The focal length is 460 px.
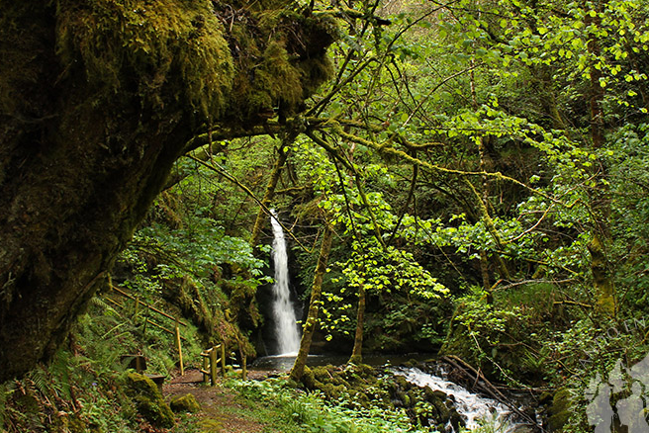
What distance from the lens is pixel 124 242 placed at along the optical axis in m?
2.53

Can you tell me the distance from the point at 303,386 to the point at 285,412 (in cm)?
247

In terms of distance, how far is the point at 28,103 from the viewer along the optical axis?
1911 millimetres

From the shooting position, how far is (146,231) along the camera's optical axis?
19.6ft

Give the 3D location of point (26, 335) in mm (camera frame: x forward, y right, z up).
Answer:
(2138, -1332, -533)

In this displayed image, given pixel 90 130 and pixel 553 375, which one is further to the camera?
pixel 553 375

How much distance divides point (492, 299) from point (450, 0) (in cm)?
1033

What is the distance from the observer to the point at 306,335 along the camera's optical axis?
34.7ft

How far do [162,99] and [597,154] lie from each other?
23.0 feet

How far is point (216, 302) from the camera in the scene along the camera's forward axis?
45.3ft

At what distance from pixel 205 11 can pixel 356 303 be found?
20270mm

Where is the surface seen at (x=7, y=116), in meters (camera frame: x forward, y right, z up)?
(1.88, -1.25, 0.40)

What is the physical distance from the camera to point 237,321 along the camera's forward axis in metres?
18.7

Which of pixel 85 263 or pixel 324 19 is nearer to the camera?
pixel 85 263

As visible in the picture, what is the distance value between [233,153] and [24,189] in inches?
442

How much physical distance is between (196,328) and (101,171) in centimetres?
1304

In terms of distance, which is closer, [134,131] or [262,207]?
[134,131]

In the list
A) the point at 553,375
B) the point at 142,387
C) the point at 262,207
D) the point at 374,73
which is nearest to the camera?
the point at 374,73

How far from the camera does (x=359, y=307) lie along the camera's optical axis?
13587 mm

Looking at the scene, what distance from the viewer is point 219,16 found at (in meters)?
2.49

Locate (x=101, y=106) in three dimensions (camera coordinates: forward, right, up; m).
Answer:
(1.92, -0.90, 0.45)

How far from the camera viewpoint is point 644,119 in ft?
50.7

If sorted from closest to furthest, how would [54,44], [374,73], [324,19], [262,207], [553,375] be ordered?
[54,44]
[324,19]
[374,73]
[262,207]
[553,375]
